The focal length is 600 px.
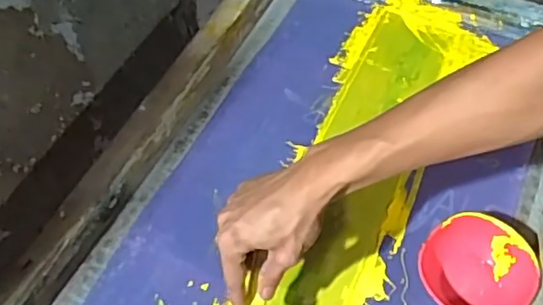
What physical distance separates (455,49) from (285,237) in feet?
1.49

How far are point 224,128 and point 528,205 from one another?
380mm

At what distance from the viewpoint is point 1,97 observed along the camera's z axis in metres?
0.84

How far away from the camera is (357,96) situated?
0.78 m

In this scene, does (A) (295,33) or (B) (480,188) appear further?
(A) (295,33)

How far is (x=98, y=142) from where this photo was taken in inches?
42.23

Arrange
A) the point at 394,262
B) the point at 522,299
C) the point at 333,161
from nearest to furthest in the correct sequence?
1. the point at 333,161
2. the point at 522,299
3. the point at 394,262

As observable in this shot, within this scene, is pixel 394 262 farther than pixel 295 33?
No

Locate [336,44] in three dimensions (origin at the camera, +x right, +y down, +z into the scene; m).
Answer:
(0.092, -0.153, 0.840)

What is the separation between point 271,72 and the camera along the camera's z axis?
806 mm

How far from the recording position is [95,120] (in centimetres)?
104.2

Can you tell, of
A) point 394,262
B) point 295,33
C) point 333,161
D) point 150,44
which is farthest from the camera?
point 150,44

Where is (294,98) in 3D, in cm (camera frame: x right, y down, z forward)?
(3.1, -7.0, 78.1)

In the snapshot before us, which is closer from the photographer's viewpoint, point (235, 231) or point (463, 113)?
point (463, 113)

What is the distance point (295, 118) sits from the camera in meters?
0.77

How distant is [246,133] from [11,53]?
12.93 inches

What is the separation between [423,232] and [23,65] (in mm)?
572

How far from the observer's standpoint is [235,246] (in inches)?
19.86

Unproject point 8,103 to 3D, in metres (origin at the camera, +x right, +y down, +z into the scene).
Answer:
(-0.349, -0.067, 0.858)

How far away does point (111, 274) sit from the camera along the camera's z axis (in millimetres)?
676

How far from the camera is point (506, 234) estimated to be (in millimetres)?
611

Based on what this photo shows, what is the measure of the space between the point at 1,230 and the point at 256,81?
459 millimetres

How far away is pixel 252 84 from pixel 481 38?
33.3 centimetres
